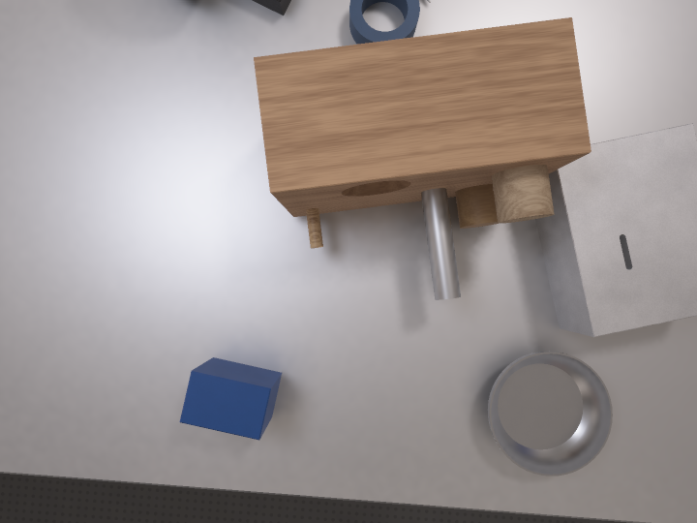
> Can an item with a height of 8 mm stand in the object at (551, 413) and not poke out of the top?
yes
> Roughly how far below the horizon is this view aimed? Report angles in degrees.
88
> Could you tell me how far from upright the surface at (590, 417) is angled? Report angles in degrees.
47
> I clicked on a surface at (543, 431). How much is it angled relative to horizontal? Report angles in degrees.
0
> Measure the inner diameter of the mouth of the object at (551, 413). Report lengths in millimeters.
80
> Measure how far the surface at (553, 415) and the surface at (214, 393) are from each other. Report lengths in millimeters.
232
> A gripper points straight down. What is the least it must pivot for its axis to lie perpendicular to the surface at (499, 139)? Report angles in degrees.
0
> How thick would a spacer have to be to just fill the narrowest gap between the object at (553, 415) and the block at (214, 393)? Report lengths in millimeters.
143
